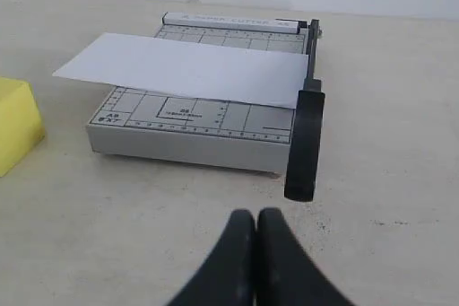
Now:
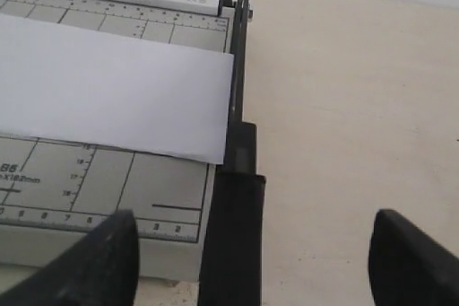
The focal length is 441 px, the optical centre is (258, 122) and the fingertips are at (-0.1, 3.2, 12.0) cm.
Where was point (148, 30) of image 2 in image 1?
[252, 44]
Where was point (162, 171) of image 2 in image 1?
[267, 113]
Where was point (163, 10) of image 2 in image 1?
[261, 32]
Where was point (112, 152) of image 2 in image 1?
[238, 104]
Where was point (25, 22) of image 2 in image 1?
[179, 43]
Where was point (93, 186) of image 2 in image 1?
[230, 119]
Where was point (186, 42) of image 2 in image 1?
[276, 49]
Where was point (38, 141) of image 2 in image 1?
[197, 99]
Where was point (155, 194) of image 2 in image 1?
[264, 123]
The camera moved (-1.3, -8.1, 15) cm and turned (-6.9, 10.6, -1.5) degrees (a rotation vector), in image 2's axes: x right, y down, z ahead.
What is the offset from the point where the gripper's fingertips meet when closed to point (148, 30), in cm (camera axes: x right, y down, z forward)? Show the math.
Match in image 1: (252, 44)
Lens distortion: small
Corrected for the turn = (252, 44) rotated by (6.9, -10.6, 1.5) degrees = (171, -16)
Shift in y = -16 − 30 = -46 px
Pixels from centre = -16 − 122 = -138 px
Depth = (focal length × move down − pixels from centre × move ahead) ÷ shift = (441 × (-8.1) − (-138) × 15) ÷ (-46) = (-3572.1 − (-2070)) ÷ (-46) = -1502.1 ÷ (-46) = 32.7 cm
Right of the camera = (x − centre x) × depth ÷ focal length = (148 − 258) × 32.7 ÷ 441 = -8.2 cm
Down from the camera = (y − centre y) × depth ÷ focal length = (30 − 122) × 32.7 ÷ 441 = -6.8 cm
Offset = (right, down, depth) − fingertips = (-8.2, -6.8, 32.7) − (-0.1, 3.2, 12.0) = (-8.1, -10.0, 20.7) cm
Between the fingers? no
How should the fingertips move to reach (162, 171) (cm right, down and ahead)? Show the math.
Match in image 1: (267, 113)
Lens distortion: small
Corrected for the turn = (267, 113) rotated by (6.9, -10.6, 1.5) degrees = (185, 58)
Shift in y = 58 − 171 = -113 px
Pixels from centre = 58 − 122 = -64 px
Depth = (focal length × move down − pixels from centre × move ahead) ÷ shift = (441 × (-8.1) − (-64) × 15) ÷ (-113) = (-3572.1 − (-960)) ÷ (-113) = -2612.1 ÷ (-113) = 23.1 cm
Right of the camera = (x − centre x) × depth ÷ focal length = (162 − 258) × 23.1 ÷ 441 = -5.0 cm
Down from the camera = (y − centre y) × depth ÷ focal length = (171 − 122) × 23.1 ÷ 441 = 2.6 cm
Offset = (right, down, depth) − fingertips = (-5.0, 2.6, 23.1) − (-0.1, 3.2, 12.0) = (-4.9, -0.6, 11.1) cm
Between the fingers? no
